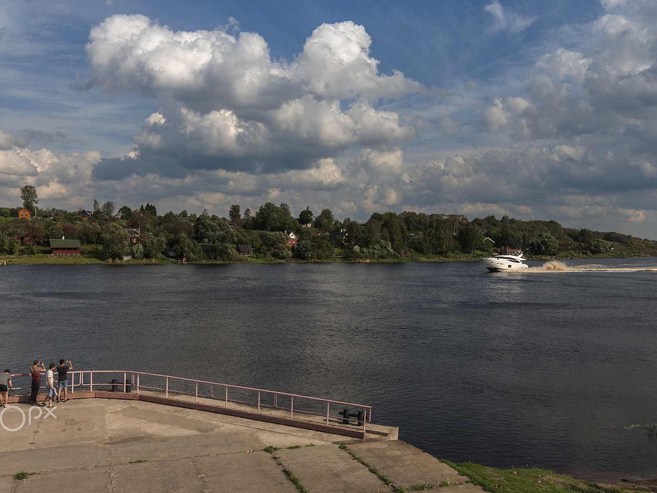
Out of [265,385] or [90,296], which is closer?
[265,385]

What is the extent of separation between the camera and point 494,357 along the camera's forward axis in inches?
1719

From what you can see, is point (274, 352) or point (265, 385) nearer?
point (265, 385)

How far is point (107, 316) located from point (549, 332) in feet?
174

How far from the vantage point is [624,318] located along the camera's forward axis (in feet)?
214

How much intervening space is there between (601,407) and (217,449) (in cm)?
2490

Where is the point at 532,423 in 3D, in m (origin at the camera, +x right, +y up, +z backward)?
(11.84, -10.26, -28.15)

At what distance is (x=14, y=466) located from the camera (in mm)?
17573

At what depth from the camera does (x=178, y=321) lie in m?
61.9

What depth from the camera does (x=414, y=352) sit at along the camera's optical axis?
149 feet

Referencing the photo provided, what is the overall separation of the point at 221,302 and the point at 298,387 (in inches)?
1809

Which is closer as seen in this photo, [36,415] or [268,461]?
[268,461]

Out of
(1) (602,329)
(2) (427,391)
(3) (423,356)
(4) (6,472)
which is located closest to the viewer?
(4) (6,472)

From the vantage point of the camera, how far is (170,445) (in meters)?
19.4

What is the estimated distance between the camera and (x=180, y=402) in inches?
958

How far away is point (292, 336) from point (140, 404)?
94.8 ft

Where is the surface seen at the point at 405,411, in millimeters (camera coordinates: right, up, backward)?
(4730, -10012, -30079)

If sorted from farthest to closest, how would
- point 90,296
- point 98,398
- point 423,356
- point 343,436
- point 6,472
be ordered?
1. point 90,296
2. point 423,356
3. point 98,398
4. point 343,436
5. point 6,472

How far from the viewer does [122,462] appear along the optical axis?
17.9 metres

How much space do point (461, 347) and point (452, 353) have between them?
3148mm

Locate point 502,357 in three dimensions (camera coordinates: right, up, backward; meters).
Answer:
(15.62, -9.93, -43.72)

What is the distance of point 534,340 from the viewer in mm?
51112

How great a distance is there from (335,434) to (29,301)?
233 ft
